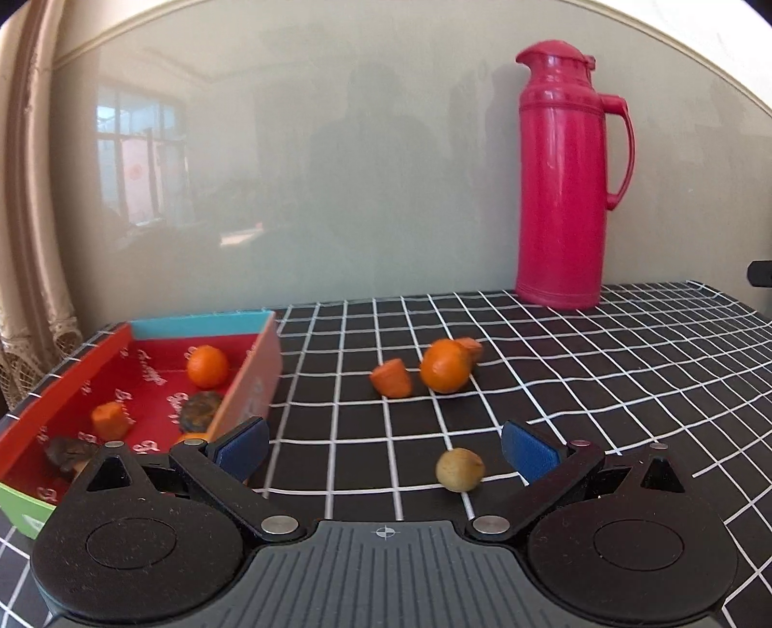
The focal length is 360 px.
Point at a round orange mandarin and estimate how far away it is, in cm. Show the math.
Position in the image: (445, 365)
Edges: (430, 388), (462, 346)
Span in pixels = √((462 - 430)² + (388 - 346)²) = 53 px
Physical span ≈ 4.0 cm
Distance = focal length · physical span / span in pixels = 360 · 4.0 / 53 = 27.2 cm
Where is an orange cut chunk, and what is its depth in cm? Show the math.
Position in the image: (392, 378)
Edges: (382, 363), (400, 398)
Span in pixels = √((400 - 382)² + (398 - 363)²) = 39 px
Physical span ≈ 3.0 cm
Distance = focal length · physical span / span in pixels = 360 · 3.0 / 39 = 27.7 cm
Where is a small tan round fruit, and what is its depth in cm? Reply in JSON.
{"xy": [460, 470], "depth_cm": 17.3}
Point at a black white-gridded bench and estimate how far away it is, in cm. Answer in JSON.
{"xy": [627, 387], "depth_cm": 26.1}
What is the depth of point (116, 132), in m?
0.38
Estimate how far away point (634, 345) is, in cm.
32.7
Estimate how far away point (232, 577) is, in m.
0.04
